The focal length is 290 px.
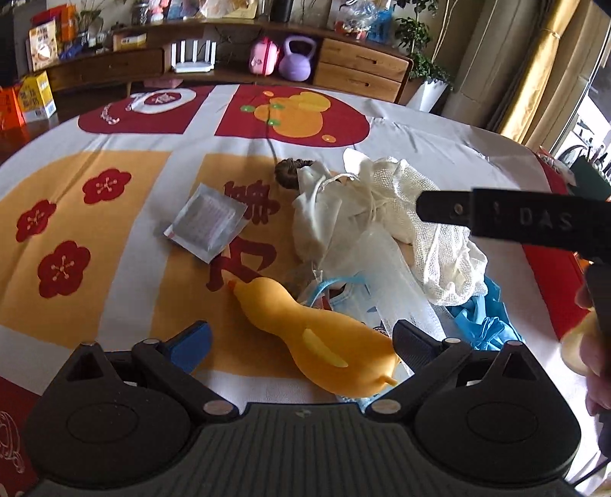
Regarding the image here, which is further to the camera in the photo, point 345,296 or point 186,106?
point 186,106

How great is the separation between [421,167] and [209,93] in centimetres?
34.6

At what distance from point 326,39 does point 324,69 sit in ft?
0.585

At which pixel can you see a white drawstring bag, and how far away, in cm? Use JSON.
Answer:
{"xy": [317, 214], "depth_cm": 19.8}

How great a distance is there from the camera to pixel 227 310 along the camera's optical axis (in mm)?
181

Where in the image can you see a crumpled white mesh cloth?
[432, 229]

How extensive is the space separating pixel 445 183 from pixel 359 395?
1.058 ft

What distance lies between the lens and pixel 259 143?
0.316 m

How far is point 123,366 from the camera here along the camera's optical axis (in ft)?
0.260

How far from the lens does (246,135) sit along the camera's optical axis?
1.057 feet

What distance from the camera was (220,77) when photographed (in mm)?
1344

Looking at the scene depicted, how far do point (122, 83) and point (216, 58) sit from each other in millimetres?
630

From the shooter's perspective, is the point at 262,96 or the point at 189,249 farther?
the point at 262,96

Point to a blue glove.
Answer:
(485, 317)

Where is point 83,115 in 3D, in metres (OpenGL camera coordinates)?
(-0.345, 0.220, -0.311)

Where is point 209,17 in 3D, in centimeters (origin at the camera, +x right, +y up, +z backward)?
(-53.9, 137.1, -116.4)

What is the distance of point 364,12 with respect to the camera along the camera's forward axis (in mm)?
1127

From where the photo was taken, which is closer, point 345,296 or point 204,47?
point 345,296

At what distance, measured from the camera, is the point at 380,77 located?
1359 mm

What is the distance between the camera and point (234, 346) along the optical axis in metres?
0.168
